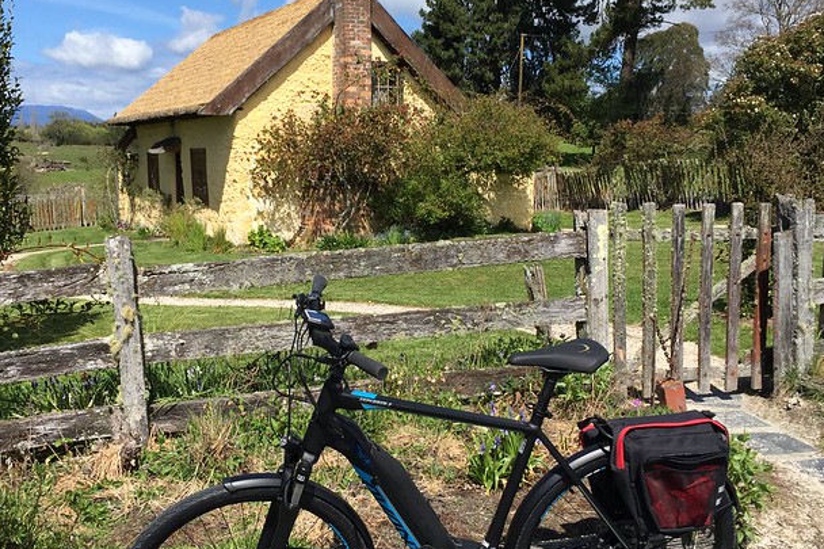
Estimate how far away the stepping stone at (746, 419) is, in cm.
559.4
